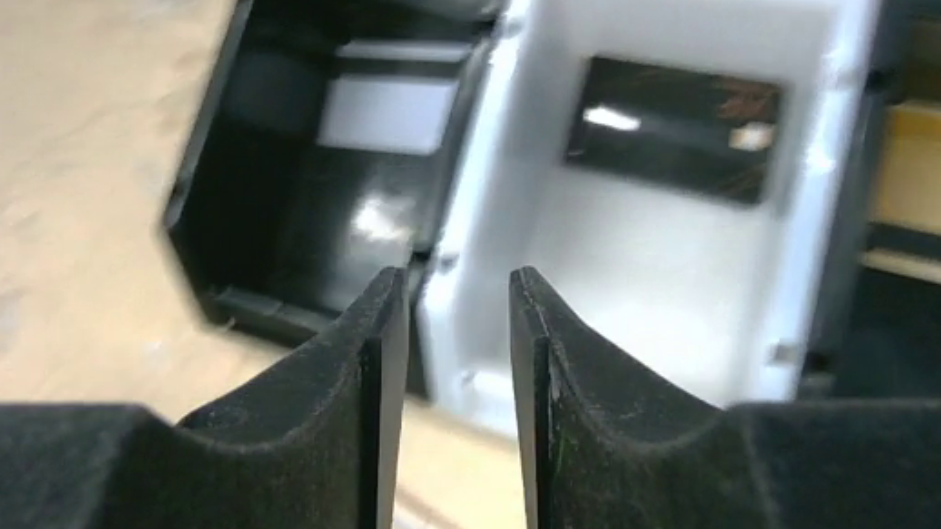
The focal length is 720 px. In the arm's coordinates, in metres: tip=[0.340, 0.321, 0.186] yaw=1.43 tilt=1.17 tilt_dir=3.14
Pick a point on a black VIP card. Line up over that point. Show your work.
Black VIP card: pixel (680, 128)
Where the gripper would land: (582, 337)
Gap right in the picture ≈ 0.047 m
Gap up in the picture ≈ 0.086 m
Picture right, in the arm's axes = (cos(yaw), sin(yaw)) = (cos(1.43), sin(1.43)) = (0.140, 0.990)
Picture up, in the arm's axes = (-sin(yaw), cos(yaw)) = (-0.990, 0.140)
Move = gap right × picture right + gap up × picture up = 0.047 × (0.140, 0.990) + 0.086 × (-0.990, 0.140) = (-0.079, 0.059) m
Target = tip + move = (0.340, 0.321) + (-0.079, 0.059) = (0.261, 0.380) m
Length of the move = √((-0.079)² + 0.059²) = 0.099 m
Lined up to begin with (within 0.02 m)? 0.099 ≥ 0.02, so no
